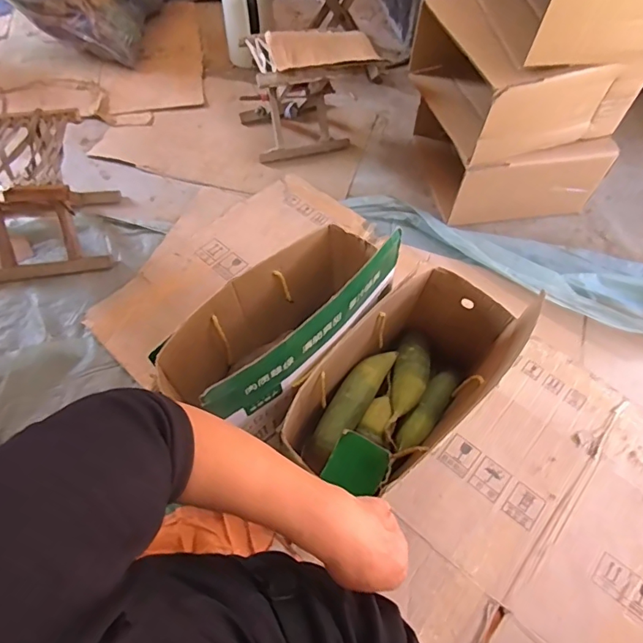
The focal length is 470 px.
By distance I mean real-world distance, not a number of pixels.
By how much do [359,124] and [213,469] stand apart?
1257 millimetres

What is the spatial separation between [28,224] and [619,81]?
1329 mm

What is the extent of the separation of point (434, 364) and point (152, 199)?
831 mm

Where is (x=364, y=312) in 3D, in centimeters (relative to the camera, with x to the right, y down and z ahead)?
(6.2, -1.3, 68.5)

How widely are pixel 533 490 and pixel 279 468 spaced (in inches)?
25.03

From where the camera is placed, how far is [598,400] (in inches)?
35.83

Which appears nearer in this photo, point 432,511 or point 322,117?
point 432,511

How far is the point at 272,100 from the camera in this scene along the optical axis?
4.066 ft

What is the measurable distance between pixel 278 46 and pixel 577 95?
697 millimetres

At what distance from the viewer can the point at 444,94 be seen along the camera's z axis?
45.28 inches

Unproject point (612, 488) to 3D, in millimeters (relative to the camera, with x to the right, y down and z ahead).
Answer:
(506, 291, 816)

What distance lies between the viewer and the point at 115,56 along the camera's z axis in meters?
1.458

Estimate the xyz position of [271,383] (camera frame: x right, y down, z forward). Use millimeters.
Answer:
(-63, 79, 597)

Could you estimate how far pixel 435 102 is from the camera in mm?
1162

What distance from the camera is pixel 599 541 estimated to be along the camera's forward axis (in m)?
0.777

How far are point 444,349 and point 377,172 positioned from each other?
64.6 cm

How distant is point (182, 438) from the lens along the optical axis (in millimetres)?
329

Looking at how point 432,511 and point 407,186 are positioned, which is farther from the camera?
point 407,186

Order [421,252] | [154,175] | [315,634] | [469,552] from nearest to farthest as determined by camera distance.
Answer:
[315,634]
[469,552]
[421,252]
[154,175]

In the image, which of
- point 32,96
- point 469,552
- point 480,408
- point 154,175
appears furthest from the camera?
point 32,96

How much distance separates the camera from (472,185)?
1.033 meters

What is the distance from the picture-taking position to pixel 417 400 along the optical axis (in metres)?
0.763

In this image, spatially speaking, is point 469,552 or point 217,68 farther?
point 217,68
